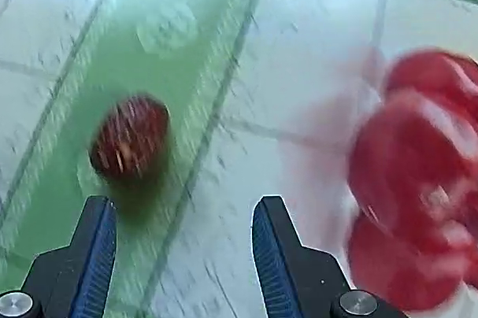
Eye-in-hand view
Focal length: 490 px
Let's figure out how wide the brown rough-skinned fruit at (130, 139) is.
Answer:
about 2.1 centimetres
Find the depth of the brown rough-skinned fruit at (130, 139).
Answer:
about 14.9 centimetres
